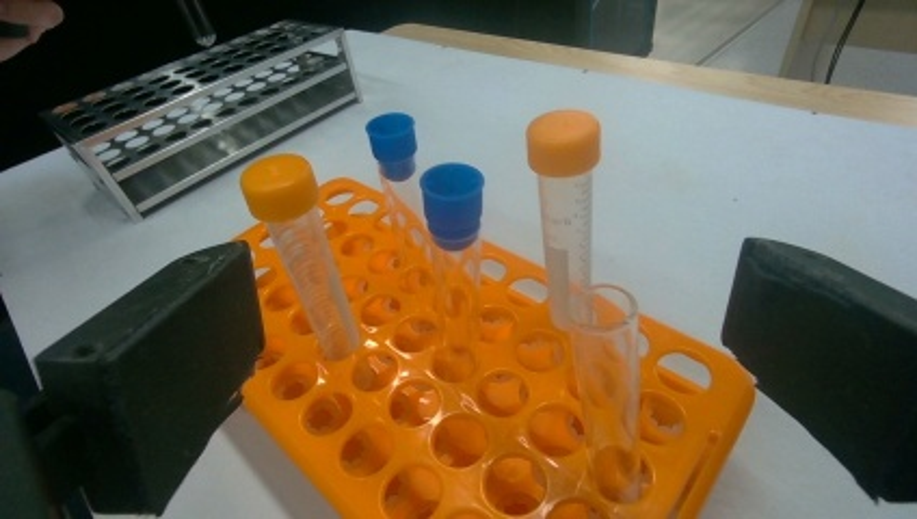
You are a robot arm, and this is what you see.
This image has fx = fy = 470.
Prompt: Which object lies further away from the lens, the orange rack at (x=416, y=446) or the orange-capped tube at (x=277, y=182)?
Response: That would be the orange rack.

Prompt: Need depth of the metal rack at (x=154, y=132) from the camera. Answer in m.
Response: Looks like 0.388 m.

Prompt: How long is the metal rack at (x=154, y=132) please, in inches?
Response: 9.7 in, roughly.

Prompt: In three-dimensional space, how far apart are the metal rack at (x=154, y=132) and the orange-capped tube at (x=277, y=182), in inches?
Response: roughly 13.3 in

